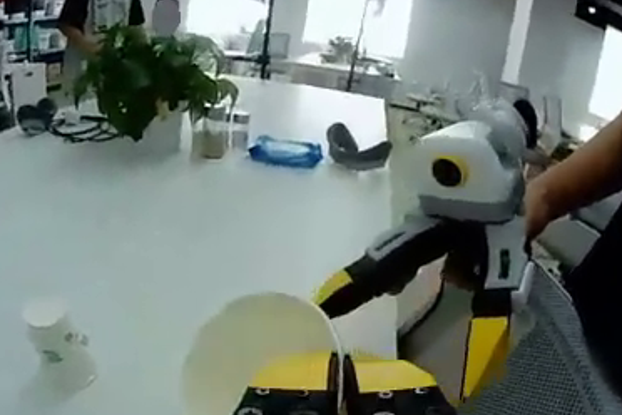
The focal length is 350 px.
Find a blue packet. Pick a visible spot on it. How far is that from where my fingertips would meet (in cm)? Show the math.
Where the fingertips would meet: at (330, 321), depth ~ 12.4 cm
Blue packet: at (271, 151), depth ~ 83.7 cm
Forward = object depth - fingertip depth = 83.7 - 12.4 = 71.3 cm
Right of the fingertips ~ -15.5 cm
Down from the fingertips ~ -13.1 cm
Straight-line distance = sqrt(forward**2 + right**2 + down**2) = sqrt(71.3**2 + (-15.5)**2 + (-13.1)**2) = 74.1 cm
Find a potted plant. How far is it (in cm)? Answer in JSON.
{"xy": [146, 81], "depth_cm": 63.1}
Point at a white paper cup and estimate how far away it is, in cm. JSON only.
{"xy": [260, 328], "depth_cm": 13.4}
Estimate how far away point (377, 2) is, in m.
2.803
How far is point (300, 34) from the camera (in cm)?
526.3
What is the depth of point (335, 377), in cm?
9.4
